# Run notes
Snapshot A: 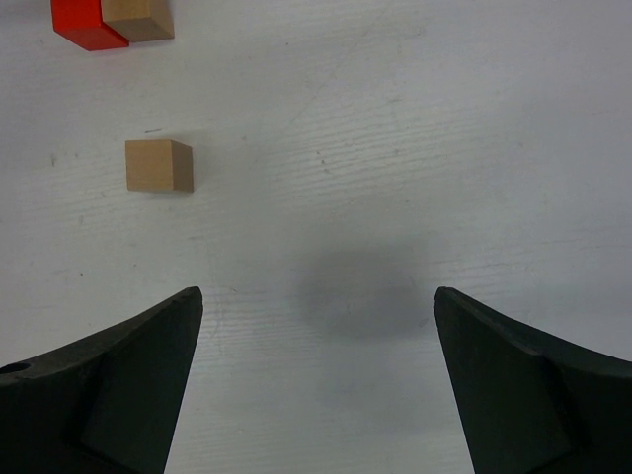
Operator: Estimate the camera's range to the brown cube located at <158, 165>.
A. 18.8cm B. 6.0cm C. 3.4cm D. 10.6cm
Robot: A
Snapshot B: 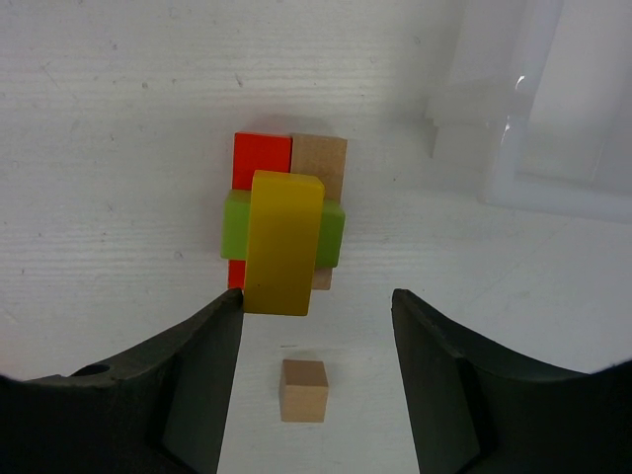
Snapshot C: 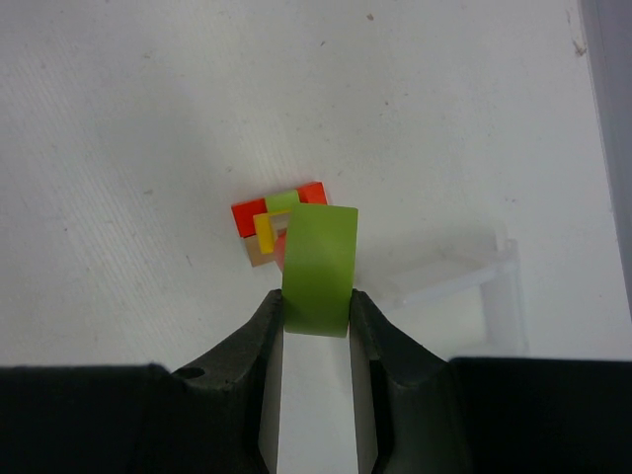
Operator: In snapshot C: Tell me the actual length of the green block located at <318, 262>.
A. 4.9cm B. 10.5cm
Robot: A
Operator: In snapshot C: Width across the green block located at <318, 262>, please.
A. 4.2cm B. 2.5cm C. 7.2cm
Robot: B
